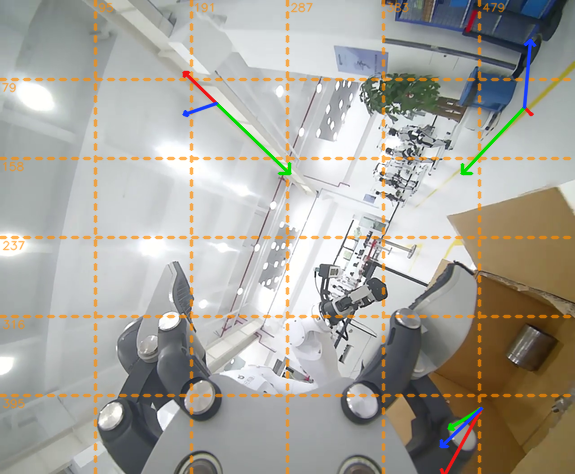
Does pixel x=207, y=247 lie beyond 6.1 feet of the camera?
Yes.

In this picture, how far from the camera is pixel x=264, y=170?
About 17.1 feet.

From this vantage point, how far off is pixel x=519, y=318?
About 1.2 feet.

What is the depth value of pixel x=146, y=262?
About 11.4 feet.

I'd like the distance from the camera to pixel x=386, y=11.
About 6.5 feet.

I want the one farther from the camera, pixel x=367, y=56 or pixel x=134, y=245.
Pixel x=134, y=245.

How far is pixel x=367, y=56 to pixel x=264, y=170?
About 10.7 feet.

